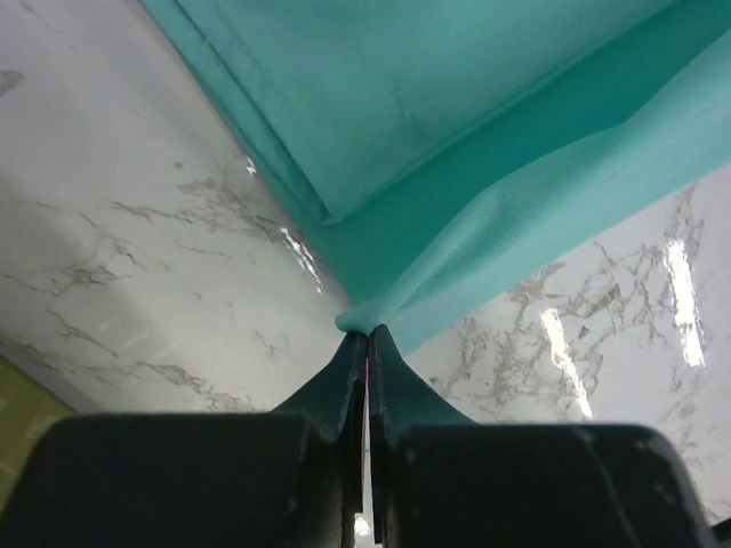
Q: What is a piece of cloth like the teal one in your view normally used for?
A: It is normally used for wiping, drying or covering things.
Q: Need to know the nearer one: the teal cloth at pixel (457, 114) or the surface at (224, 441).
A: The surface at (224, 441), it seems.
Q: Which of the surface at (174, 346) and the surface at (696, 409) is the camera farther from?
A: Looks like the surface at (696, 409).
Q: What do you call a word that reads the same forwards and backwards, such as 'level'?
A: A palindrome
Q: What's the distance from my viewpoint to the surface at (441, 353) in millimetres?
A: The camera is 253 mm from the surface at (441, 353).
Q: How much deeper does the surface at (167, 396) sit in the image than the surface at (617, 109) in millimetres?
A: Roughly 45 mm farther from the camera.
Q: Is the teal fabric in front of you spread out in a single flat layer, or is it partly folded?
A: Partly folded
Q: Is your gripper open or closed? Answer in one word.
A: Closed
